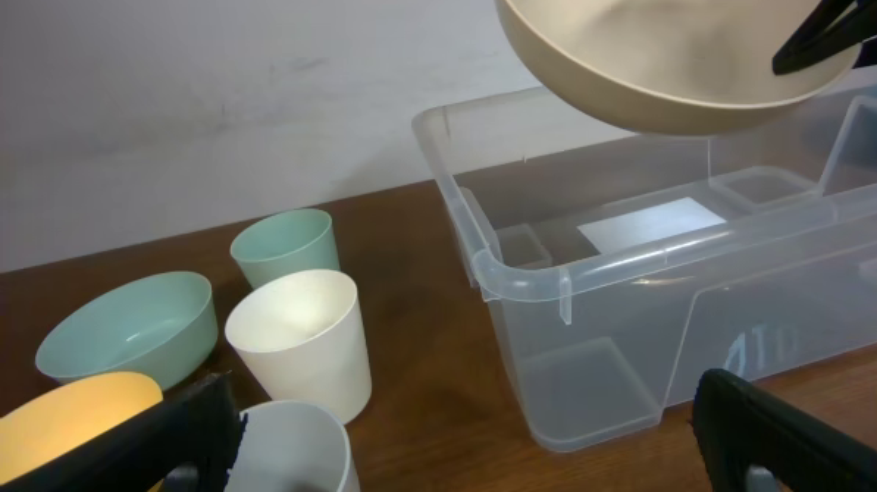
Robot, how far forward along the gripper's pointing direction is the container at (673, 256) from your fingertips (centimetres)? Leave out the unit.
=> 9.9
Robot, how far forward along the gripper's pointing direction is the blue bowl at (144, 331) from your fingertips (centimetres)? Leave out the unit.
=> 26.3
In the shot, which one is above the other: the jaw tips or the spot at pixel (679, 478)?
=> the jaw tips
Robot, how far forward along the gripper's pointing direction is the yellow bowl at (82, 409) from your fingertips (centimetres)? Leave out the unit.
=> 15.0
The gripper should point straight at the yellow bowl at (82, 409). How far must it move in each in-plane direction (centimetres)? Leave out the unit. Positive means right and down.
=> [-24.9, 16.5]
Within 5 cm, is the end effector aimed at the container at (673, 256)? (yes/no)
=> no
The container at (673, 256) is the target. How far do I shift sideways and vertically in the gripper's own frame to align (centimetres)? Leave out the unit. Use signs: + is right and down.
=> [8.3, 2.3]
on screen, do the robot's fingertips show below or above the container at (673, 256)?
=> below
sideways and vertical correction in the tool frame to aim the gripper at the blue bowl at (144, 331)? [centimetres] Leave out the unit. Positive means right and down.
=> [-28.8, 19.2]
